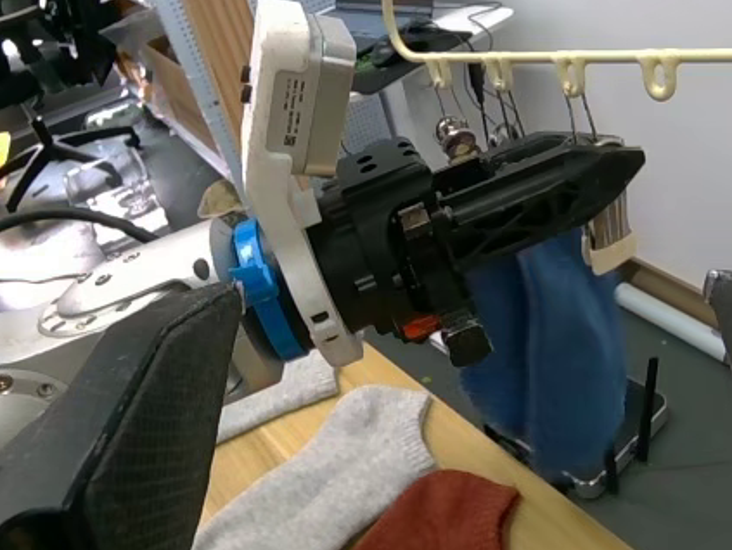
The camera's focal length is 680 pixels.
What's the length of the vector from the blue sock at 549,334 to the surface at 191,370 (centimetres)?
About 19.0 centimetres, straight-line.
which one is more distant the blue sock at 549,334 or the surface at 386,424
The surface at 386,424 lies farther out.
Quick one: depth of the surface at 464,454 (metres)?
Maybe 0.410 metres.
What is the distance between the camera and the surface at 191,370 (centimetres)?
Roughly 8.8 centimetres from the viewpoint.
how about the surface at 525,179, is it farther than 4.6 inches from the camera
yes
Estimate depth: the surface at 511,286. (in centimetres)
It's 24.7 centimetres away.
